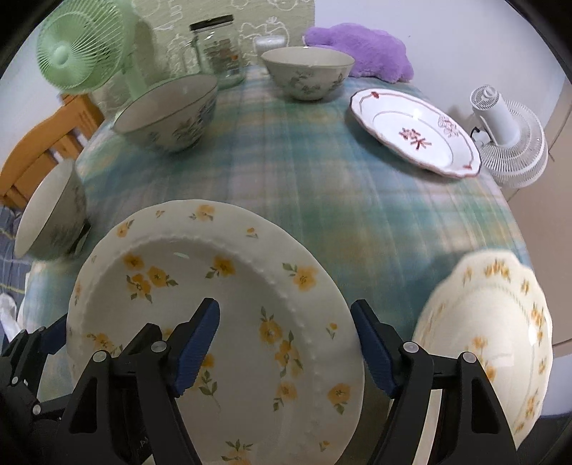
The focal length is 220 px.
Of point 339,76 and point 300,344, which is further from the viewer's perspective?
point 339,76

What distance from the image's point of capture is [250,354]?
0.119 m

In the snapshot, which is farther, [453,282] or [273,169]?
[273,169]

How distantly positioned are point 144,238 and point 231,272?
6.0 cm

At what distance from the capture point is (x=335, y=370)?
0.088 meters

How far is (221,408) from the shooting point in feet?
0.355

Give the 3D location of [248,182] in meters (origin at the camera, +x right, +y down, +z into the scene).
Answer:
(-0.033, -0.057, 0.195)

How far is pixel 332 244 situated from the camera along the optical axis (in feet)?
0.539

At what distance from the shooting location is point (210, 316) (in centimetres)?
10.1

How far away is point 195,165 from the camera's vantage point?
211mm

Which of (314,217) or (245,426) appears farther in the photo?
(314,217)

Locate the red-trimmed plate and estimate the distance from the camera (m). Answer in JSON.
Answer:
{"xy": [415, 132], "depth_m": 0.224}

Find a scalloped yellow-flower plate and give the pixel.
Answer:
(501,329)

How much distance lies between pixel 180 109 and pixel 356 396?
23.7 cm

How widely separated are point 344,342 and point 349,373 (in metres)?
0.016

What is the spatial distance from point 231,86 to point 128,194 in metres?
0.253

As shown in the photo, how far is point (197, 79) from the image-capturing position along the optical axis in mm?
195

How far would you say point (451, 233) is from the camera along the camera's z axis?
164 mm

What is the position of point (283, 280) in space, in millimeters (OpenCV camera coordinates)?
(-1, 18, 107)
